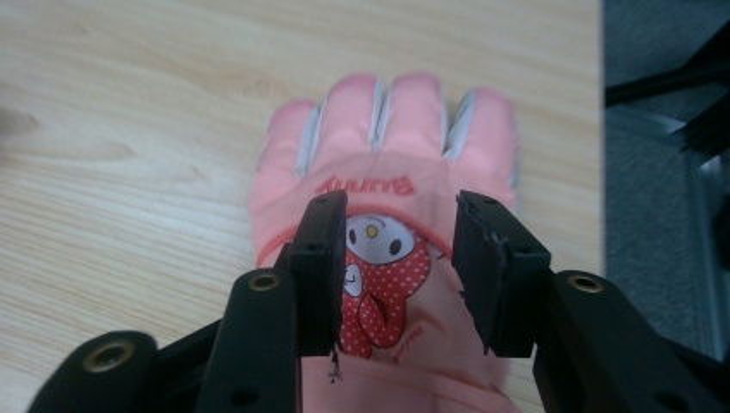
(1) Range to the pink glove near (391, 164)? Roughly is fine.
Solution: 13 centimeters
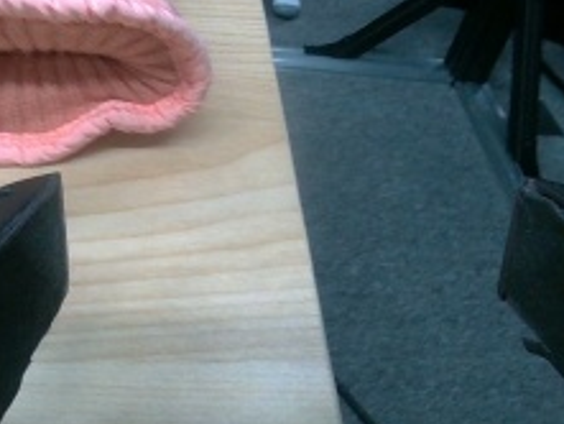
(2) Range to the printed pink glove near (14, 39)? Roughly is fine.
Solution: 13 centimeters
